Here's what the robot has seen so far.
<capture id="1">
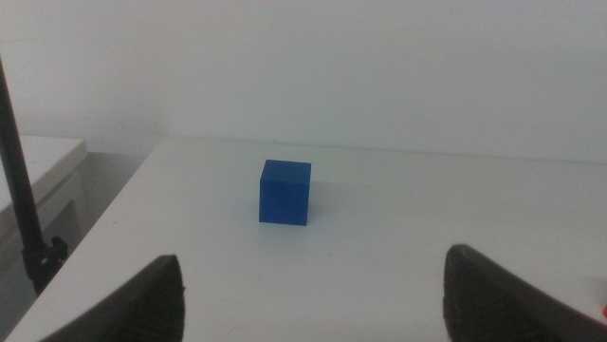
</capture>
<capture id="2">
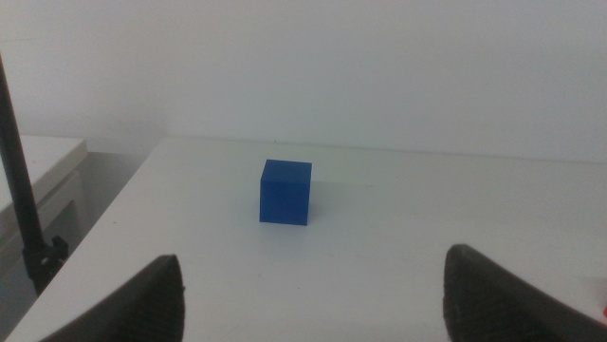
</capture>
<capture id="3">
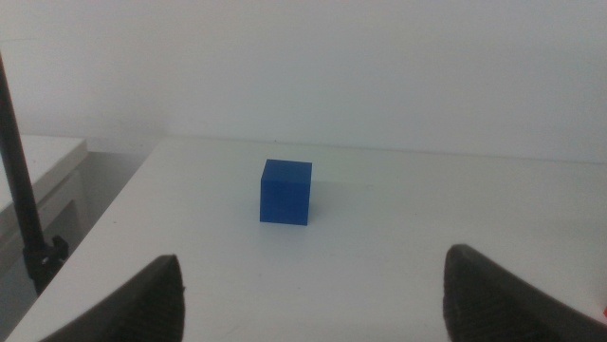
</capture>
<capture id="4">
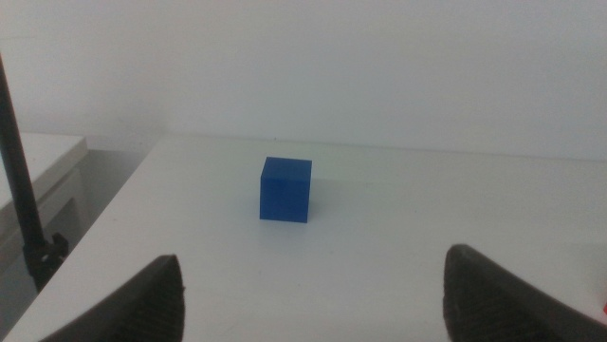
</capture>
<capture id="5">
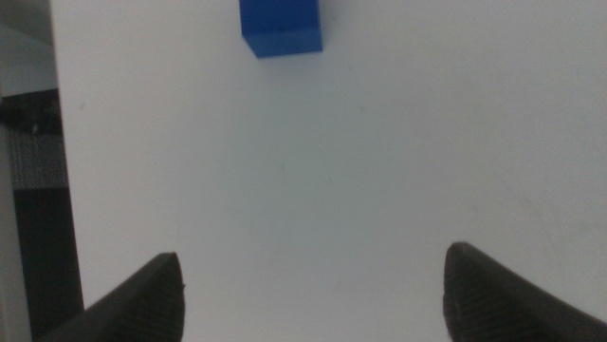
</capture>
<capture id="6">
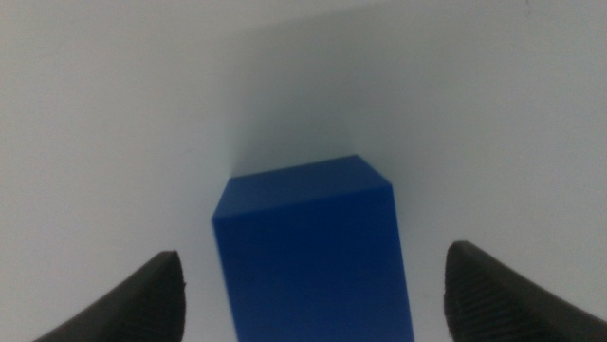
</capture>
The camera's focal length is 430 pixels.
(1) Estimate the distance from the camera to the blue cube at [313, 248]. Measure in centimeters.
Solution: 14 cm.
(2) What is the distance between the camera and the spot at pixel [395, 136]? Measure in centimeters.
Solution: 17 cm.
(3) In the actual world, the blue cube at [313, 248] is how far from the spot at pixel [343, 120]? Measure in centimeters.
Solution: 6 cm.
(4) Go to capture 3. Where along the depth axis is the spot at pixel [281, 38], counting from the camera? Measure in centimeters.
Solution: 58 cm.
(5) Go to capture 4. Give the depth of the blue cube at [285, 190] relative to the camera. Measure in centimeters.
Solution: 44 cm.
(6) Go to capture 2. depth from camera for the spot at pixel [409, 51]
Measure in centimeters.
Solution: 58 cm.
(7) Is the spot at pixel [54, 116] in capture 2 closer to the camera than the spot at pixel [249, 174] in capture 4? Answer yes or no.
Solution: No.
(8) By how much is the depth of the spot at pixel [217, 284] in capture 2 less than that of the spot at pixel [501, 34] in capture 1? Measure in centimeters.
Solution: 19 cm.
